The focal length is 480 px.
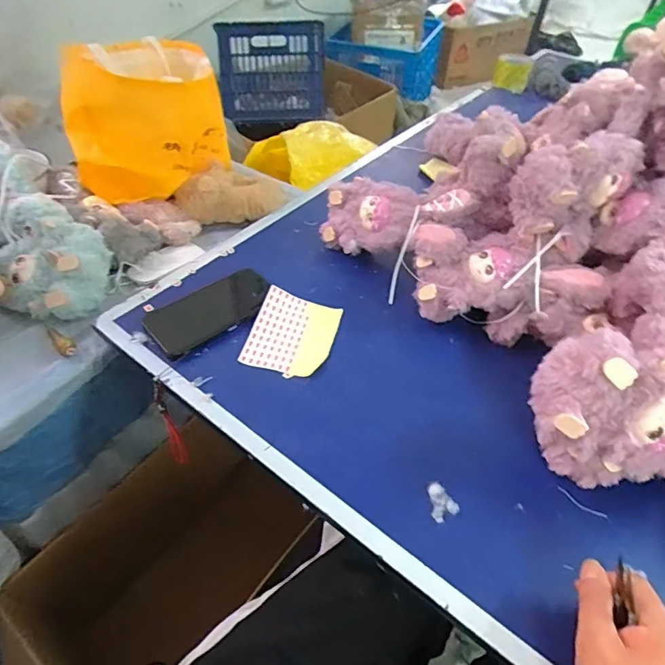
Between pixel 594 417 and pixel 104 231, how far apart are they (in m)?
0.615

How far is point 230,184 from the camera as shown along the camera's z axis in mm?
744

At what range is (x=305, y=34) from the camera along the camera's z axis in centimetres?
137.0

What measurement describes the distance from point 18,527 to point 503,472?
1.925ft

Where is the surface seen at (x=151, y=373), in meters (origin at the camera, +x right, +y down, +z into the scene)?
(-0.204, 0.046, 0.540)

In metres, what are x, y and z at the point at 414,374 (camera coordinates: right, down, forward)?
(0.098, 0.050, 0.575)

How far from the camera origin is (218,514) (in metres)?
0.964

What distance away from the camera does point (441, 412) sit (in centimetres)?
54.0

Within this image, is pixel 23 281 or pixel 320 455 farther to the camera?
pixel 23 281

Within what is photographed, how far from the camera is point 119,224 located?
65.4 centimetres

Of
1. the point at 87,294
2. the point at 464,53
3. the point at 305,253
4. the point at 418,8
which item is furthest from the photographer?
the point at 464,53

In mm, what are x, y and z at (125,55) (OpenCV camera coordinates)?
(-298, -398, 687)

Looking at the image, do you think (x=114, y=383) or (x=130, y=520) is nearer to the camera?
(x=114, y=383)

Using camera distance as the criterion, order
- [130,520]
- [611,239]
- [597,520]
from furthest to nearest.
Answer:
[130,520], [611,239], [597,520]

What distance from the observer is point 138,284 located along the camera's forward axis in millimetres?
669

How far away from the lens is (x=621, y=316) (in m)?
0.538

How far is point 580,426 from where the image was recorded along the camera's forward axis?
408mm

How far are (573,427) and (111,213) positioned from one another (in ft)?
2.077

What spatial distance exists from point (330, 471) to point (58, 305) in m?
0.388

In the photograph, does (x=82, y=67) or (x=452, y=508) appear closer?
(x=452, y=508)

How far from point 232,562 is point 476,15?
8.866 ft

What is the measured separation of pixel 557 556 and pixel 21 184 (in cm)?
76.1

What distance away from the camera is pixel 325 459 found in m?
0.483
